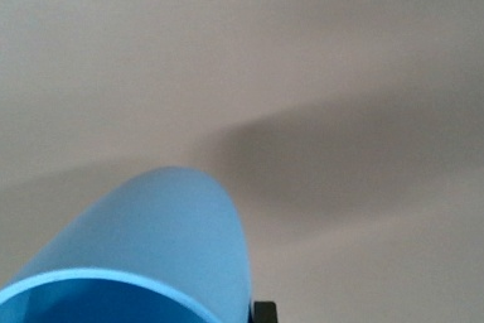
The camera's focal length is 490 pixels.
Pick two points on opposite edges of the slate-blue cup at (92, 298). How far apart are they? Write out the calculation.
True span ≈ 6.5 cm
Edges: (1, 289), (248, 314)
Apparent span = √((248 - 1)² + (314 - 289)²) = 248 px
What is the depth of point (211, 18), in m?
0.26
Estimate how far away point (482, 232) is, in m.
0.33
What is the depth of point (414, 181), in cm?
30.9
